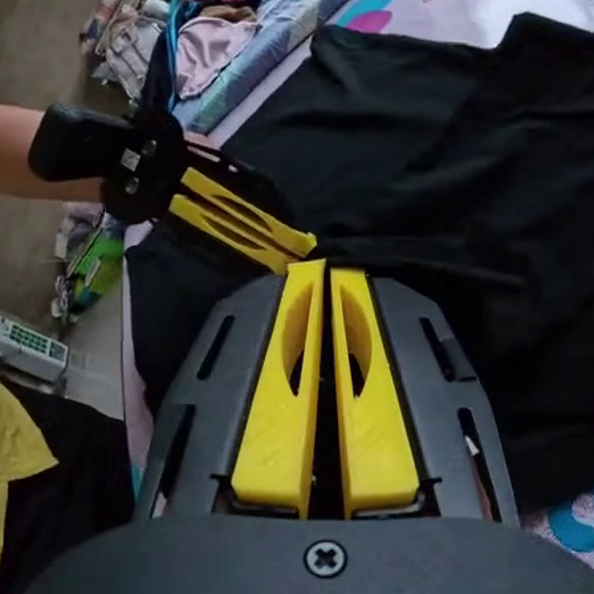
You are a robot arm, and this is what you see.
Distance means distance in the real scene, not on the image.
The straight-line distance between the point at (240,558) and the point at (101,281) is 278.9 cm.
Checking the point at (268,146) against the point at (101,281), the one with less depth is the point at (268,146).
Going straight from the point at (534,436) to the point at (533,428) covers 0.5 cm.
From the viewpoint of this photo, the point at (533,428) is 17.1 cm away.
The actual distance between the point at (268,146) and the point at (366,218) is close to 27.9 cm.
Of the two, the point at (534,436) and the point at (224,94), the farther is the point at (224,94).
